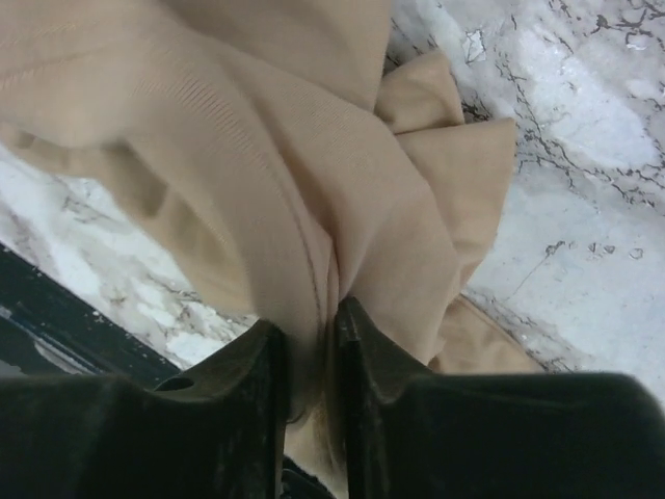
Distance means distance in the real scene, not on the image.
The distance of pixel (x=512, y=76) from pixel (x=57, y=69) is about 15.4 centimeters.
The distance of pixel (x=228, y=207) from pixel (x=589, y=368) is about 22.4 centimeters.
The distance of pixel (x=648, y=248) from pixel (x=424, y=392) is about 20.3 centimeters.
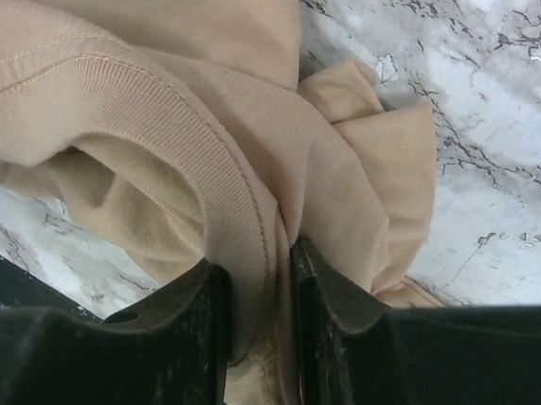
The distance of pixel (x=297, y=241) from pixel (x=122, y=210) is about 7.3 centimeters.
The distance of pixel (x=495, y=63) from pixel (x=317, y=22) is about 7.1 centimeters.
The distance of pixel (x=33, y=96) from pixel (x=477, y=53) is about 15.4 centimeters.
